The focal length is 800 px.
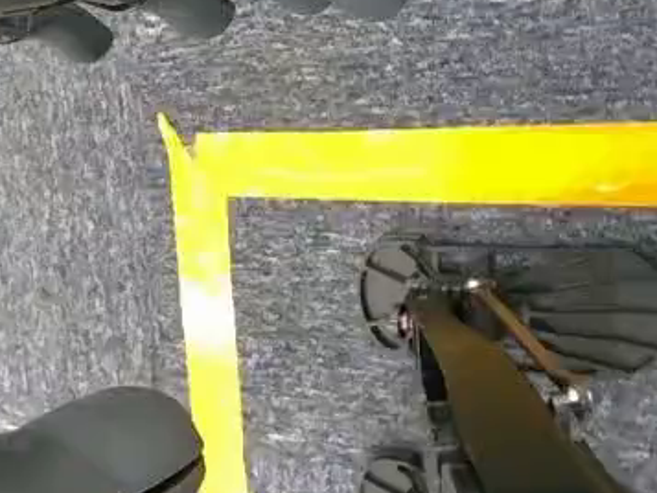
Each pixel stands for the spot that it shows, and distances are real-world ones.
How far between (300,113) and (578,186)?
26.2 cm

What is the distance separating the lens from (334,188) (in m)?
0.78

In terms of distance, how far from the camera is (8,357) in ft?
3.49

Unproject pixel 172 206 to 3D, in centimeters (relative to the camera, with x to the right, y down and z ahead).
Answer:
(-17.7, -4.4, 87.7)

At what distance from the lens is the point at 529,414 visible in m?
0.44

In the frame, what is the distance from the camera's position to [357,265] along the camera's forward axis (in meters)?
0.80

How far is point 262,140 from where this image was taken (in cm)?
80.6

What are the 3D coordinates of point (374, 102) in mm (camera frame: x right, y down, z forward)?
(40, -134, 744)

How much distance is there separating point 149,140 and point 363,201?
10.27 inches

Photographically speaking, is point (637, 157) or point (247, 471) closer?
point (637, 157)

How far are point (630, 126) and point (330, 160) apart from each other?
0.863 ft

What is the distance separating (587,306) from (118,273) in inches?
20.66

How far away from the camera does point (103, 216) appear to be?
0.93 metres

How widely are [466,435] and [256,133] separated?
0.46 meters

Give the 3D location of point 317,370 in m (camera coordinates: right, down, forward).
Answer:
(-0.015, 0.130, 0.851)

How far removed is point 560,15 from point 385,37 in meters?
0.15

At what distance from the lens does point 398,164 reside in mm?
748

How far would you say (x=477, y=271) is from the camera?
2.360 ft

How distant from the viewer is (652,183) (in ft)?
2.18
